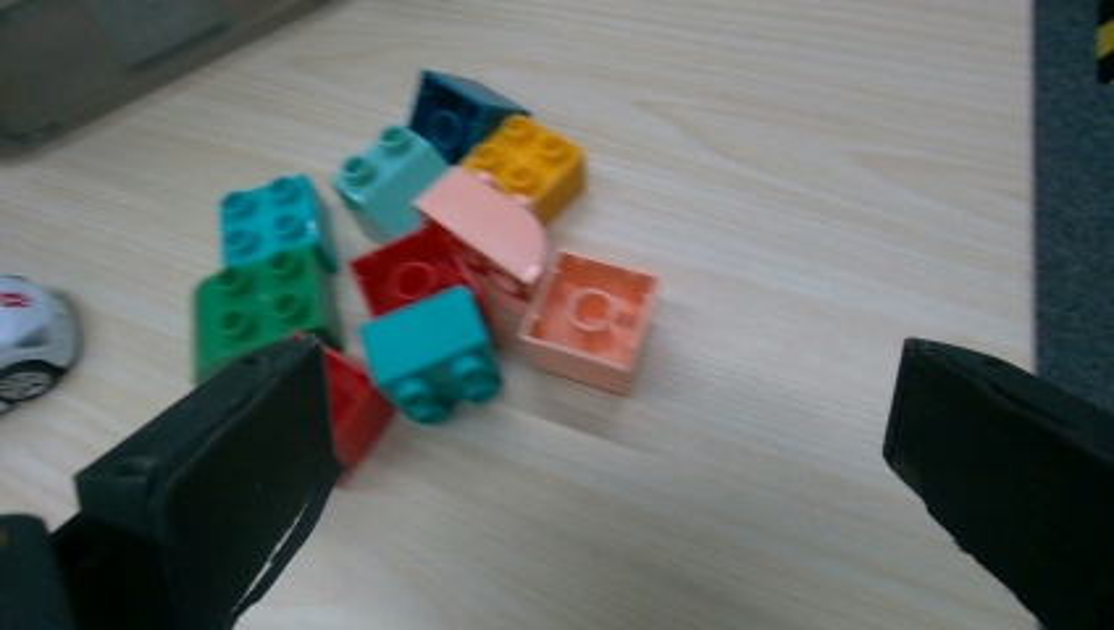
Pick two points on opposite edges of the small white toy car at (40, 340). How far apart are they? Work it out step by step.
Real span: about 3.7 cm
Opposite edges: (40, 284), (40, 395)
Span in pixels = 395 - 284 = 111 px
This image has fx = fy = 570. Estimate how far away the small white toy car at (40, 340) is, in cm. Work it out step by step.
Distance = focal length * real span / span in pixels = 570 * 3.7 / 111 = 19.0 cm
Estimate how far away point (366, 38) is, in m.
0.262
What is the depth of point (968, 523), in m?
0.071
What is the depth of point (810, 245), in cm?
19.4
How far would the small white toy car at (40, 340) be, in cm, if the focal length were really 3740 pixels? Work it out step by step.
Distance = focal length * real span / span in pixels = 3740 * 3.7 / 111 = 124.7 cm
